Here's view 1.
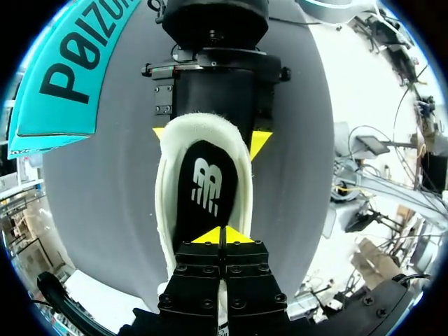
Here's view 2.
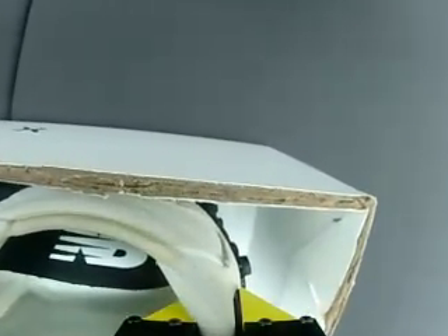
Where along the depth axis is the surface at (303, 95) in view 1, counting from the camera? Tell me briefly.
Approximately 17.6 cm.
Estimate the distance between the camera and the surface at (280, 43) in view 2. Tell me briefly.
Somewhere near 17.6 cm.
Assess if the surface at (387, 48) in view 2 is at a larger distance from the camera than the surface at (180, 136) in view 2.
Yes.
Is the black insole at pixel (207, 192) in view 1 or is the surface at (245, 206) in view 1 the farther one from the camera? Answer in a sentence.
That would be the black insole at pixel (207, 192) in view 1.
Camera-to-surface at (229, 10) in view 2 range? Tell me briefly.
Estimated at 16.5 cm.
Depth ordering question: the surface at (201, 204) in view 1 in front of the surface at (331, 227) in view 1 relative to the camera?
Yes.
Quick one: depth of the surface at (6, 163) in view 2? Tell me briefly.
Around 6.5 cm.
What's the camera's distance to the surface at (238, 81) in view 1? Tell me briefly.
About 17.0 cm from the camera.
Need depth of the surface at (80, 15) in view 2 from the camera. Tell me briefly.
Looks like 14.5 cm.
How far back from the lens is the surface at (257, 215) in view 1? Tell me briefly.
That's 19.7 cm.
